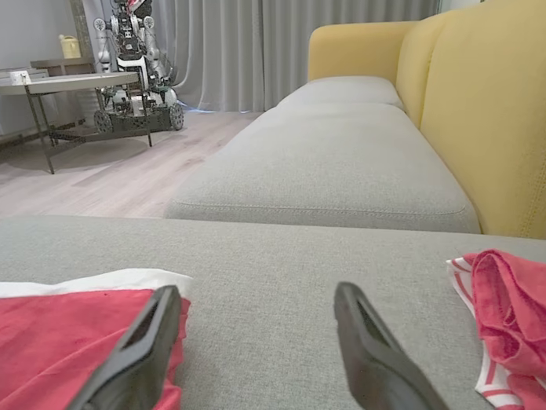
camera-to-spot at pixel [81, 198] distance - 6ft
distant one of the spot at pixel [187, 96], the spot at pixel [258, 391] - the spot at pixel [187, 96]
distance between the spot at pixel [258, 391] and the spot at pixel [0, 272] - 1ft
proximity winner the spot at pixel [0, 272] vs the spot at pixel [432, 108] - the spot at pixel [0, 272]
